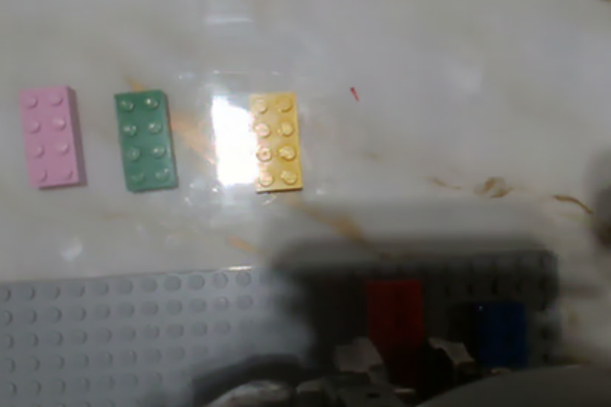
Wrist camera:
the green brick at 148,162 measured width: 1.6 centimetres
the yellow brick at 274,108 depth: 22.2 centimetres
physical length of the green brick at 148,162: 3.2 centimetres
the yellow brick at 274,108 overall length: 3.2 centimetres
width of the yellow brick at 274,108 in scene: 1.4 centimetres
